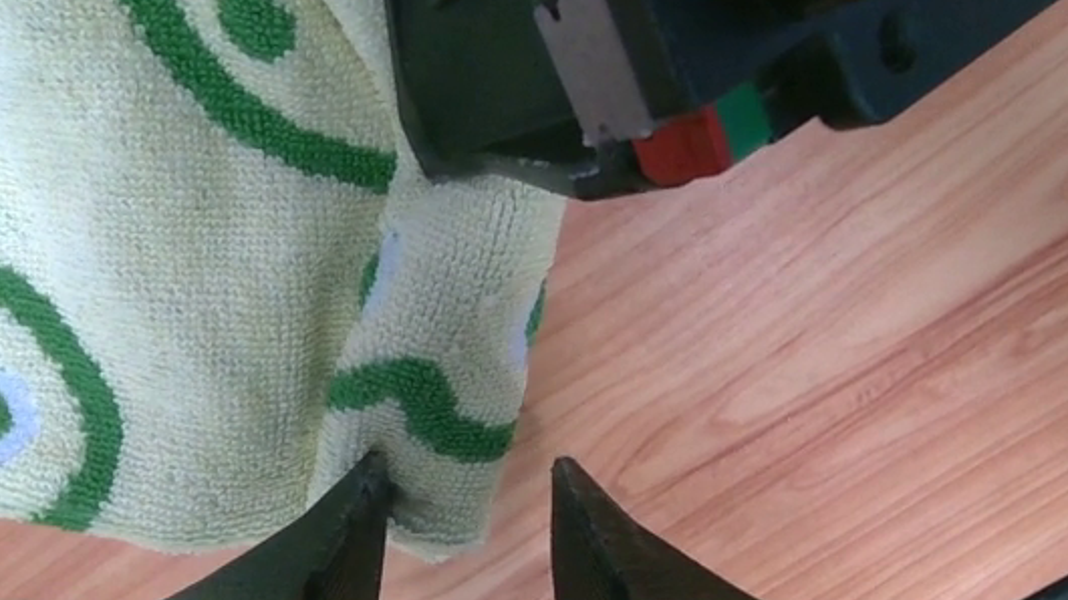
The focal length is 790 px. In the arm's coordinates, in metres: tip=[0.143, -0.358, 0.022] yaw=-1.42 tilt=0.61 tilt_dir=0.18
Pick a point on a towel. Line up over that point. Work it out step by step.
Towel: at (148, 272)
Going straight down, the gripper lands at: (467, 486)
Error right in the image ~ -0.056 m
Error up in the image ~ 0.041 m
Image right, in the arm's axes = (cos(yaw), sin(yaw)) = (cos(-1.42), sin(-1.42)) = (0.150, -0.989)
Image up, in the arm's axes = (-sin(yaw), cos(yaw)) = (0.989, 0.150)
Move = error right * image right + error up * image up = -0.056 * (0.150, -0.989) + 0.041 * (0.989, 0.150) = (0.032, 0.062) m
New position = tip + move = (0.143, -0.358) + (0.032, 0.062) = (0.175, -0.296) m
Length of the move = sqrt(0.032**2 + 0.062**2) = 0.070 m
Lined up already (within 0.02 m)? 0.070 >= 0.02, so no
